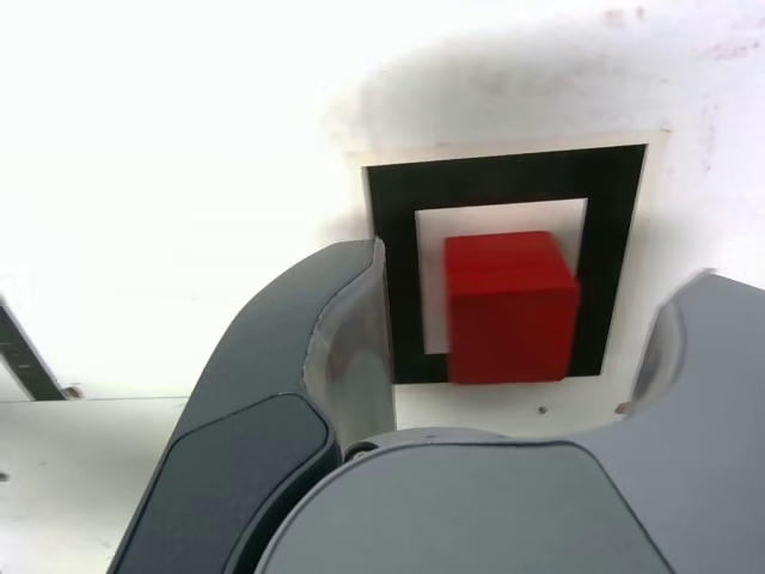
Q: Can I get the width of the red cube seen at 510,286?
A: 4.1 centimetres.
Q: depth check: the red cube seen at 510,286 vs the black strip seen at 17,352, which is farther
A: The black strip.
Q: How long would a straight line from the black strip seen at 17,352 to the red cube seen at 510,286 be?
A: 23.2 centimetres.
